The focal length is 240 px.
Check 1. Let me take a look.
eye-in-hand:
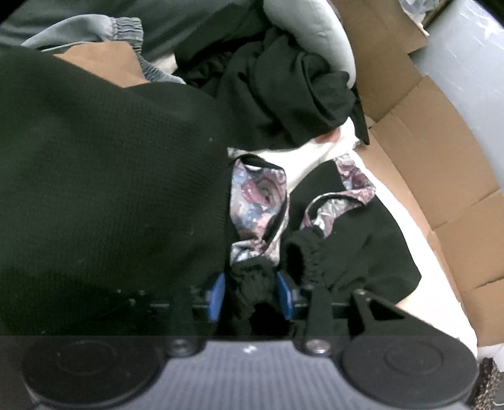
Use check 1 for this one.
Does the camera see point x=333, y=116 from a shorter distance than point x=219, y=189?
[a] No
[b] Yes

a

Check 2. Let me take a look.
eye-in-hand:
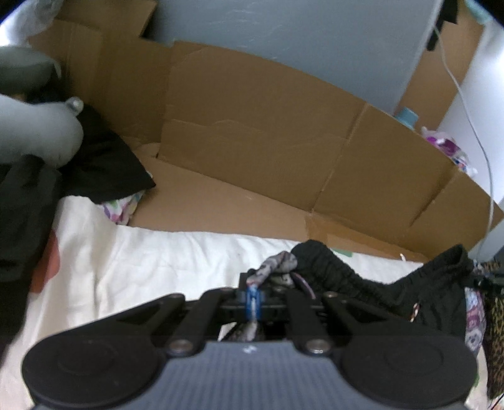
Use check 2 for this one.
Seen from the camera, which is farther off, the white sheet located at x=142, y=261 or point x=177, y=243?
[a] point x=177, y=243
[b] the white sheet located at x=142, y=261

a

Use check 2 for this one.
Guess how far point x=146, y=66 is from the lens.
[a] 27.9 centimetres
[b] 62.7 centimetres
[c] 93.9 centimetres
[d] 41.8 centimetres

a

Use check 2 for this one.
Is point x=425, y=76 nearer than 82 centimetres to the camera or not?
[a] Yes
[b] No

a

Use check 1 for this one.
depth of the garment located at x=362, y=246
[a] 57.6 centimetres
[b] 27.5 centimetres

b

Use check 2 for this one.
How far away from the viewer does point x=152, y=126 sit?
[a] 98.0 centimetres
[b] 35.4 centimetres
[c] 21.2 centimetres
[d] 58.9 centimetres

b

